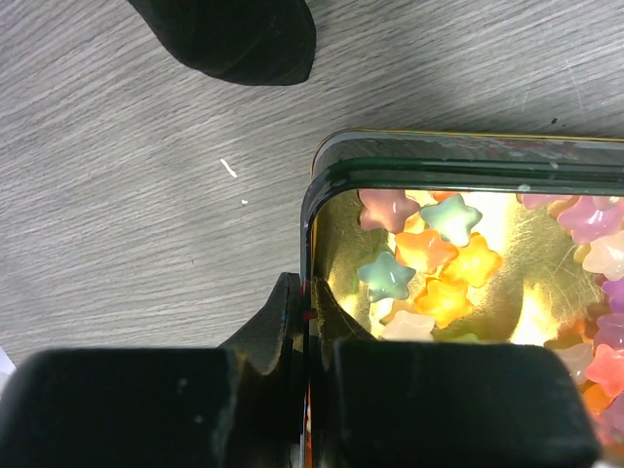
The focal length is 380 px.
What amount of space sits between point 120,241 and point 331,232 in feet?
0.469

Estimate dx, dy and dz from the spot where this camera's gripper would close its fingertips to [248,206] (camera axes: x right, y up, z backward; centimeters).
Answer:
(-2.9, 3.3, -4.1)

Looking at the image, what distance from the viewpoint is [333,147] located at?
0.436 ft

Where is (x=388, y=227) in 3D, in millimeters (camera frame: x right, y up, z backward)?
(27, 3, -138)

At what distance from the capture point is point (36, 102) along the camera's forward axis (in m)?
0.197

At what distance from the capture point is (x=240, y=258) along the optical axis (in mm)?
204

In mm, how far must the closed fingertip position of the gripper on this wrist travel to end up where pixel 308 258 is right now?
31

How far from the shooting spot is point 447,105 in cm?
15.0

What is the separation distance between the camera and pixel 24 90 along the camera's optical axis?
196 millimetres

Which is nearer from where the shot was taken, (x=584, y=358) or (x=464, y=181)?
(x=464, y=181)

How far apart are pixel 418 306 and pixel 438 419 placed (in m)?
0.126

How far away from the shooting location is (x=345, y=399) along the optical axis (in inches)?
1.28

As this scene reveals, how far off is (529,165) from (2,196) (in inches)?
10.91

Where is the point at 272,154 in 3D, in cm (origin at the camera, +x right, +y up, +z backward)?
(-1.9, 3.7, -17.6)

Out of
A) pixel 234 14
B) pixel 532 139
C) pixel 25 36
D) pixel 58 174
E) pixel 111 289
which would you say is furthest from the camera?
pixel 111 289

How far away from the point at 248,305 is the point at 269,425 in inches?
6.39

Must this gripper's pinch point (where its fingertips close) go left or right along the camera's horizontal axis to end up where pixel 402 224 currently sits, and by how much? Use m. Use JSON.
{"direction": "right", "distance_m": 0.035}

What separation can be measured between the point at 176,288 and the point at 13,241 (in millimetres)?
117

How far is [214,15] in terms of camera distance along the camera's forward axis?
0.156m

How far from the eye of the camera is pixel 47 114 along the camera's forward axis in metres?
0.198

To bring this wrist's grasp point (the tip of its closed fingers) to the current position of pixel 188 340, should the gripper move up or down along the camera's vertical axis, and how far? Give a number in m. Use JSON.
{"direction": "down", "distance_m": 0.047}

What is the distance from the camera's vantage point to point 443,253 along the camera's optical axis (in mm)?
141

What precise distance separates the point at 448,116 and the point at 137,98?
0.466 ft

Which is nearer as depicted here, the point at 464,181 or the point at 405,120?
the point at 464,181

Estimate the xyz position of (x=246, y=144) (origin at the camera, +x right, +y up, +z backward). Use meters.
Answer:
(-0.031, 0.042, -0.178)

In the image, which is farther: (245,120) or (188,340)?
(188,340)

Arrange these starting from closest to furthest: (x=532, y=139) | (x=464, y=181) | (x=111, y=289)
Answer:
(x=464, y=181) → (x=532, y=139) → (x=111, y=289)
